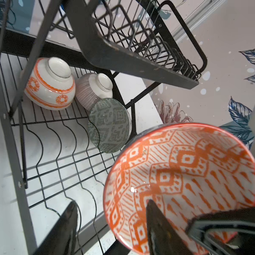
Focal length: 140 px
Measure the width of the pink-lined bowl at (93,90) from the image. A rough figure will do.
Around 4 in.
Which is further off, the pink-lined bowl at (93,90) or the orange-banded bowl at (49,88)?
The pink-lined bowl.
Determine the distance from the orange-banded bowl at (49,88) to the grey-green bowl at (108,125). A rough figure will do.
Around 6 in.
